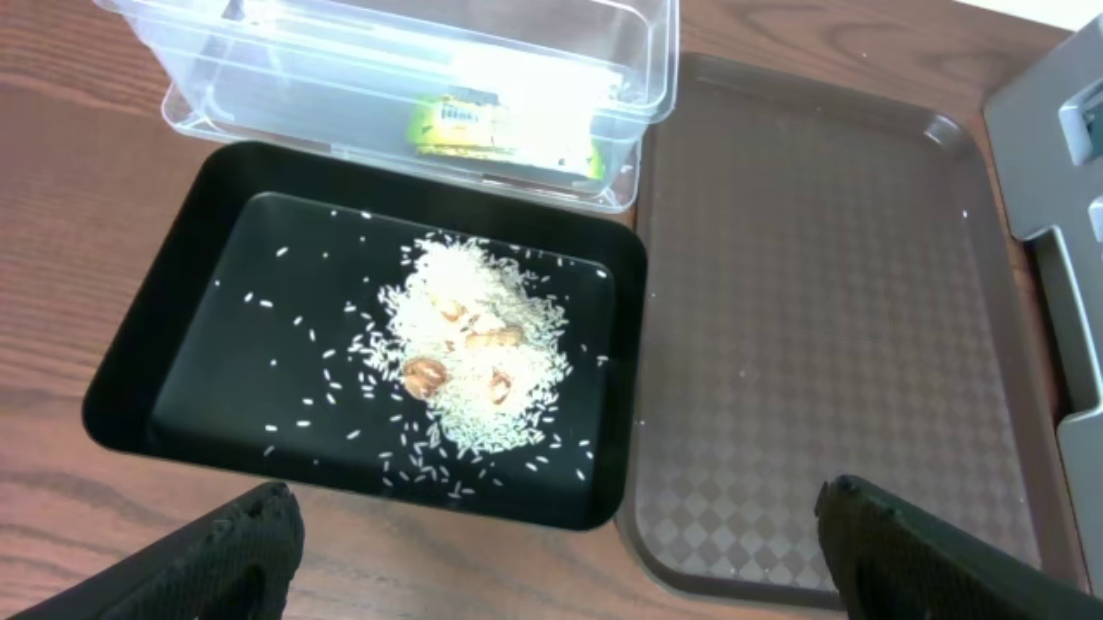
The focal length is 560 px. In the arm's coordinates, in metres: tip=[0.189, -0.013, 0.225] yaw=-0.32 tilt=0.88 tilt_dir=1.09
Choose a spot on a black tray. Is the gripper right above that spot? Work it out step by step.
Black tray: pixel (190, 393)
Going straight down, the gripper lands at: (473, 540)
Gap right in the picture ≈ -0.163 m
Gap up in the picture ≈ 0.075 m
Picture right, in the arm's axes = (cos(yaw), sin(yaw)) = (cos(-0.32), sin(-0.32)) = (0.949, -0.315)
Picture up, in the arm's axes = (-sin(yaw), cos(yaw)) = (0.315, 0.949)
Move = gap right × picture right + gap up × picture up = -0.163 × (0.949, -0.315) + 0.075 × (0.315, 0.949) = (-0.131, 0.123) m
Goal = tip + move = (0.189, -0.013) + (-0.131, 0.123) = (0.058, 0.110) m
Distance to move = √((-0.131)² + 0.123²) = 0.180 m
Lined up (within 0.02 m)? 0.180 ≥ 0.02, so no
